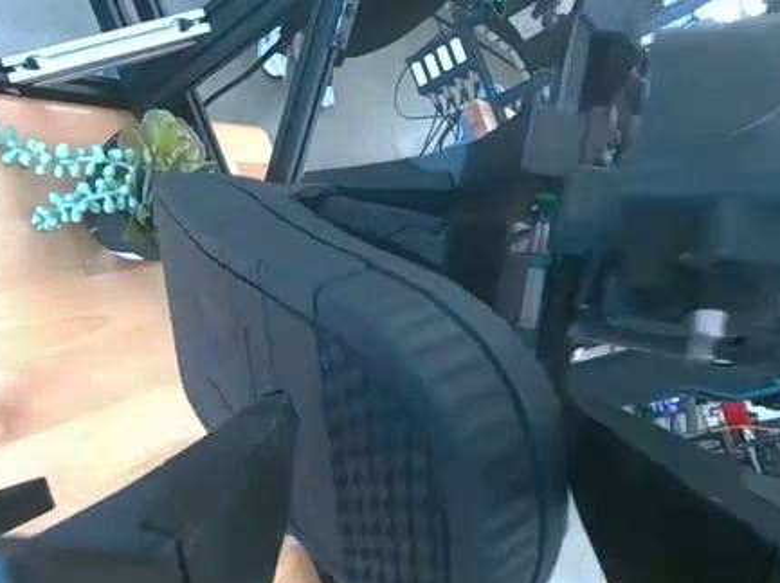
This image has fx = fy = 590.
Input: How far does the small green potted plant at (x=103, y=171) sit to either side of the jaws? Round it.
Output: 19 cm left
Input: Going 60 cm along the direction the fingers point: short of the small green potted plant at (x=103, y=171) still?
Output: Nope
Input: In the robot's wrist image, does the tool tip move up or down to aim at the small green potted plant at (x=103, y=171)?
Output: Up
